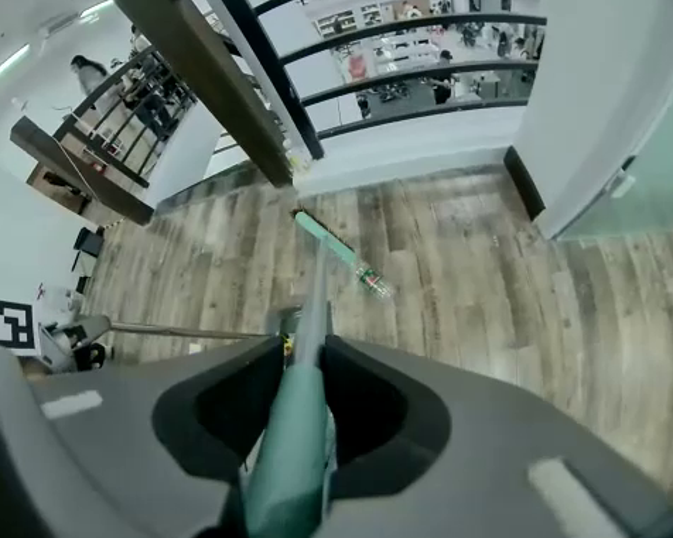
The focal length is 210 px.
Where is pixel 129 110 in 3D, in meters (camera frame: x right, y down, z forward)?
(-2.326, -1.733, 1.320)

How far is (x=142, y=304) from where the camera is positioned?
3.808 ft

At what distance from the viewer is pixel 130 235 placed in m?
1.518

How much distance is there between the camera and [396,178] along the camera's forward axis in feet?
3.114

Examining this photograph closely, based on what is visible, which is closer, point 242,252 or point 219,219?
point 242,252

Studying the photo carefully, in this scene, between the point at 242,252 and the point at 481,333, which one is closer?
the point at 481,333

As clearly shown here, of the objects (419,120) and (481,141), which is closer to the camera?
(481,141)

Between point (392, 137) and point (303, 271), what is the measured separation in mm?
759

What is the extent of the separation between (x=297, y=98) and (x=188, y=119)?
7.499ft

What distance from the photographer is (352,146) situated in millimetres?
942

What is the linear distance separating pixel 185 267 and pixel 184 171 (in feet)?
4.543

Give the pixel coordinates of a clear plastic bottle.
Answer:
(373, 285)

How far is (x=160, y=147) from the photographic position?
5.875 ft

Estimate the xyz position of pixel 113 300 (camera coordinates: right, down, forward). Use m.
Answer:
(-1.899, 0.359, 1.292)

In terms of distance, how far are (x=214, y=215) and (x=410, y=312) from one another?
124.7cm

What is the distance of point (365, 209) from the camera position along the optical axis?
946mm

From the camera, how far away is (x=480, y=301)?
722 millimetres

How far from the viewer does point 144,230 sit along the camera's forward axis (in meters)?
1.440
